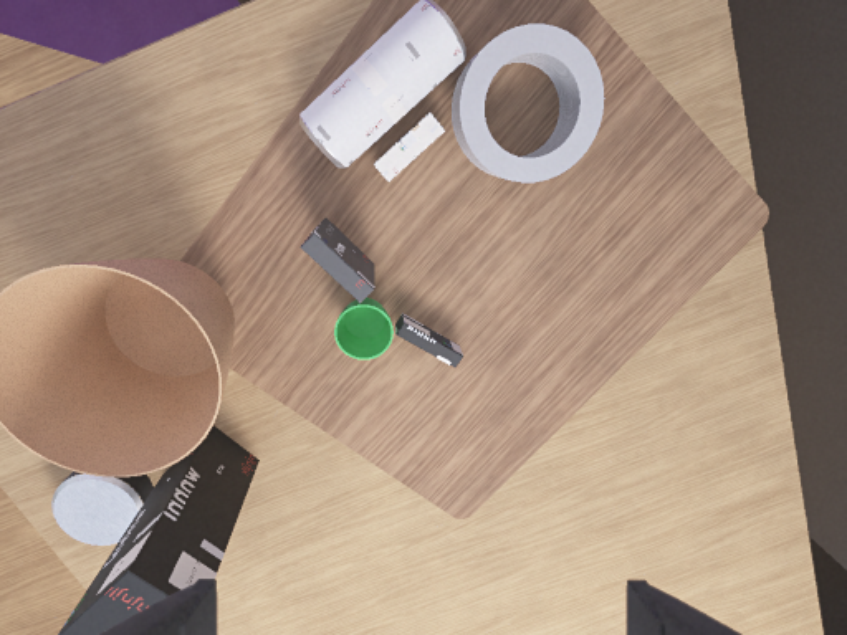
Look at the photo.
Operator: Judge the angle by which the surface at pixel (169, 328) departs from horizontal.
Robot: 0°
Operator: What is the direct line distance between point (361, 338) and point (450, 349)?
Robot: 8.6 cm
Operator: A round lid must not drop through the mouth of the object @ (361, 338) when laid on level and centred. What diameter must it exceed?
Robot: 4.8 cm
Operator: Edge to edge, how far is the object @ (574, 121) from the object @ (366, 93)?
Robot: 0.5 cm
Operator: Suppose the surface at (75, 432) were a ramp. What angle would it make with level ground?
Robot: 81°
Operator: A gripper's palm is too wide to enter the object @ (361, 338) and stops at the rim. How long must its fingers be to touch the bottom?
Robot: 3.6 cm
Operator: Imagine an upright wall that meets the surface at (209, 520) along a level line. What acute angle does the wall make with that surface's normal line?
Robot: 90°
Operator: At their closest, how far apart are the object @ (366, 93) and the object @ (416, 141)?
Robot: 1.3 cm
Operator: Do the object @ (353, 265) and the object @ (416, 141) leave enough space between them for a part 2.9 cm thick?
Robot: yes
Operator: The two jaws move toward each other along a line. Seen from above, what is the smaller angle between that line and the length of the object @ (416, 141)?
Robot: 41°
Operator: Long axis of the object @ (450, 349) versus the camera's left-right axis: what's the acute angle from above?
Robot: 32°
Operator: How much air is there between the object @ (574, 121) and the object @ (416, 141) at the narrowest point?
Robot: 0.9 cm
